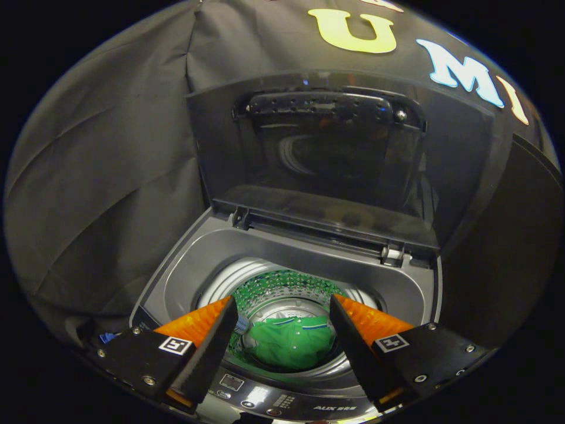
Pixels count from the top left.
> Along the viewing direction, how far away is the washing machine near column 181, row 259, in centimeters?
23
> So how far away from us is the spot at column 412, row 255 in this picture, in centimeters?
21
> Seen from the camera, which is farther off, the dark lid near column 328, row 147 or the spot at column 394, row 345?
dark lid near column 328, row 147
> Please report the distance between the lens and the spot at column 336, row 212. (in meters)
0.24
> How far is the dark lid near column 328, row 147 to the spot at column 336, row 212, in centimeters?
10
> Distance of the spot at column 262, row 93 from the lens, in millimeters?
174
